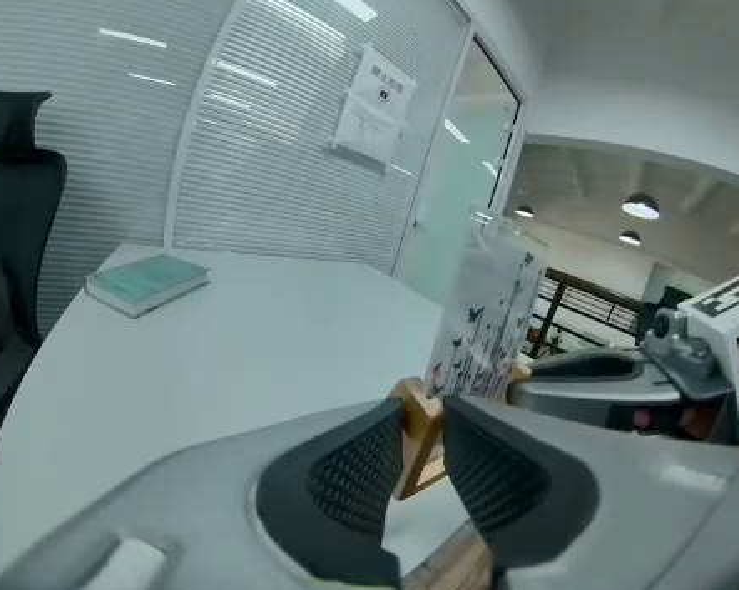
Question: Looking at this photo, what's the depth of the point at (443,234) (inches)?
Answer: Approximately 69.1 inches

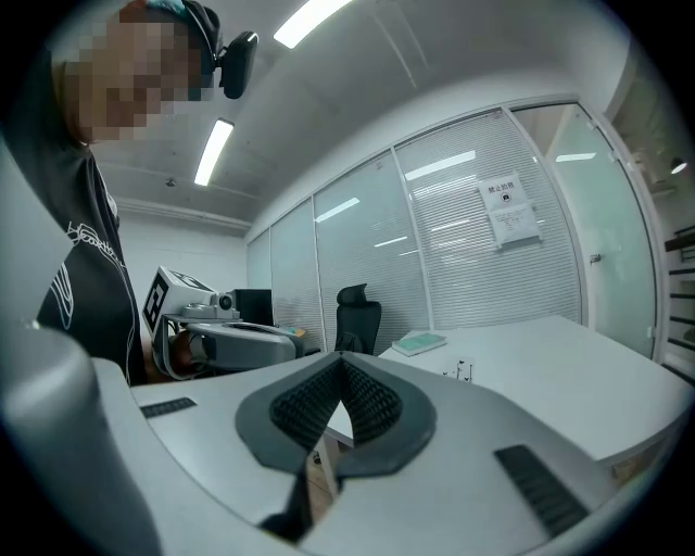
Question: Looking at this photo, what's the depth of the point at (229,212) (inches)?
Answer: Approximately 132.1 inches

